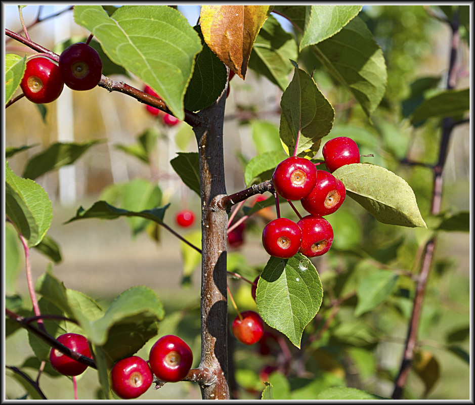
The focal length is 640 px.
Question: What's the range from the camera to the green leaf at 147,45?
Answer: 24.3 cm

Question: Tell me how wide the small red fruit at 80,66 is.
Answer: 1.7 cm

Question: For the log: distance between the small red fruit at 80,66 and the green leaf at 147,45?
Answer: 3.6 cm

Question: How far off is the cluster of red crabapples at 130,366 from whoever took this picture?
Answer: 25.7 cm

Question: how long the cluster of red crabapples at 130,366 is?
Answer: 5.7 cm

